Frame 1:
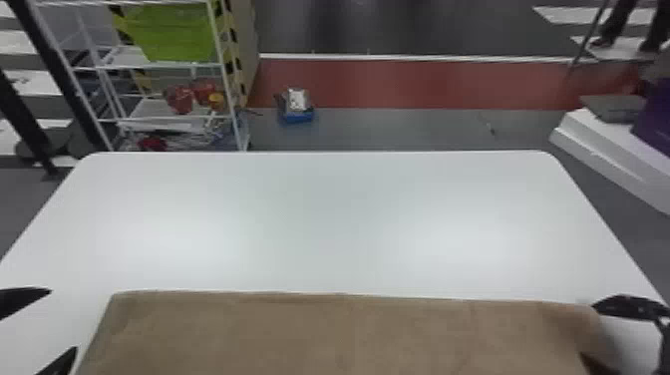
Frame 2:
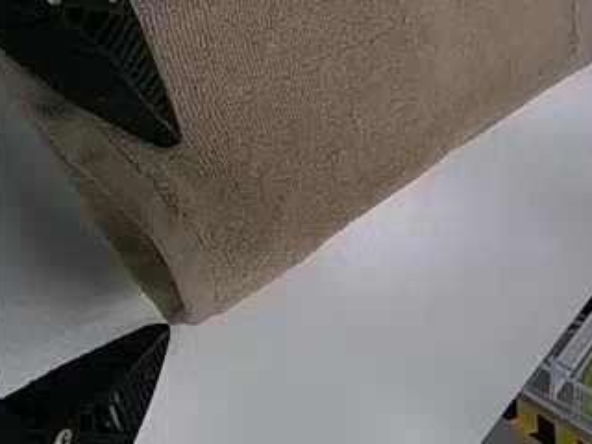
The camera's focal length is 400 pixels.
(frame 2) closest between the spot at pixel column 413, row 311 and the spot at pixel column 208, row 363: the spot at pixel column 208, row 363
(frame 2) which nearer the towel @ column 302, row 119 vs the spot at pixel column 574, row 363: the towel @ column 302, row 119
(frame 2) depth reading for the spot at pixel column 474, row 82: 268 mm
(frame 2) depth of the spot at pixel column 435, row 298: 338 mm
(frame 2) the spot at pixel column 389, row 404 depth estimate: 338 mm
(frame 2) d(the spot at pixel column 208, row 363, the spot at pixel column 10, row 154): 136 mm
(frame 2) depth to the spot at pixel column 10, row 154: 151 mm
